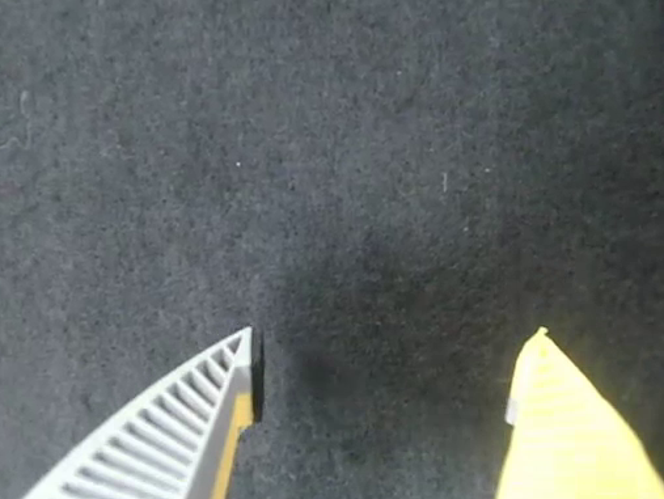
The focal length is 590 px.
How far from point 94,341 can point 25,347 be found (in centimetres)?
1.7

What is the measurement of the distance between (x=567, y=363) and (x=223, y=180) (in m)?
0.080

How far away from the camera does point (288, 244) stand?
0.441 feet

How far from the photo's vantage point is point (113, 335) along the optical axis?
137 millimetres

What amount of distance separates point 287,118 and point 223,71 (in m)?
0.018

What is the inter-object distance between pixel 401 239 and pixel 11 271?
92 mm

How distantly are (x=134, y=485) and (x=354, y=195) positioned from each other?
76 millimetres

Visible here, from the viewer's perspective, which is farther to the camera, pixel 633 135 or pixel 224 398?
pixel 633 135

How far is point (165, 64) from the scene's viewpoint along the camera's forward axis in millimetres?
134

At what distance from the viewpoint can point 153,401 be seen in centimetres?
9.9

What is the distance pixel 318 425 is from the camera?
5.35 inches

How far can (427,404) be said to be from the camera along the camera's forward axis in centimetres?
13.5

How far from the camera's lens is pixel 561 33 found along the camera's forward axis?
131 millimetres

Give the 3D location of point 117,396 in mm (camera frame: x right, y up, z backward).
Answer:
(-51, -35, -137)

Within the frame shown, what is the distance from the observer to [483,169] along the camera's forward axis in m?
0.132

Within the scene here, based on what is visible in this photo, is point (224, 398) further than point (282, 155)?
No

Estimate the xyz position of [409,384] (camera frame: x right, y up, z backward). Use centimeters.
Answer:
(1.7, -3.0, -13.5)

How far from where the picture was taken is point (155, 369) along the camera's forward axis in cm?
13.7

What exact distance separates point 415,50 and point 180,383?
85 millimetres

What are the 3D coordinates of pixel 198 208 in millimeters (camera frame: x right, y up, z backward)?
(-31, 9, -135)
